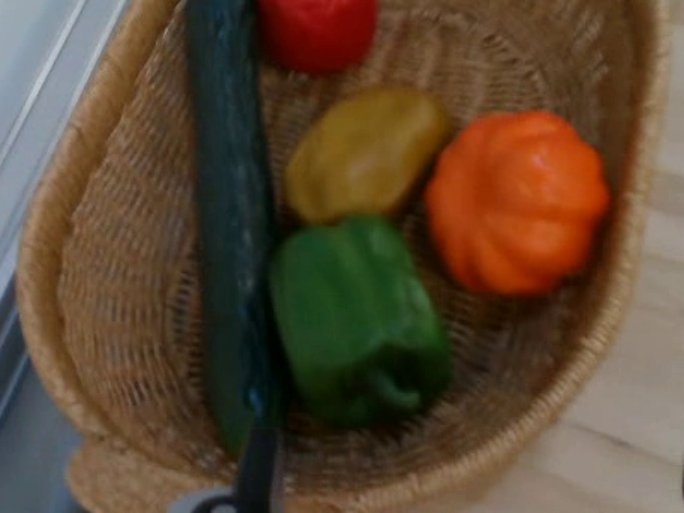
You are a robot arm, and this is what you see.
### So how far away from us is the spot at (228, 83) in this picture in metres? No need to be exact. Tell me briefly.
0.44 m, roughly.

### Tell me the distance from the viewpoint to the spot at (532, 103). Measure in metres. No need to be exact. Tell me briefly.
About 0.48 m.

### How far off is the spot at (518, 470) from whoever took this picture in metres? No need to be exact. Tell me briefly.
Depth: 0.40 m.

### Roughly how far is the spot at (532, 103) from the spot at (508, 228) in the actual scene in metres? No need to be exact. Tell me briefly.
0.13 m or so.

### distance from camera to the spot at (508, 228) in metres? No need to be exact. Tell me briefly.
Approximately 0.38 m.

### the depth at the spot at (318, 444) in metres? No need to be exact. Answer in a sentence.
Its depth is about 0.41 m.

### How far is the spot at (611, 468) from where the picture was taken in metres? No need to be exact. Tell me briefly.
Estimated at 0.39 m.

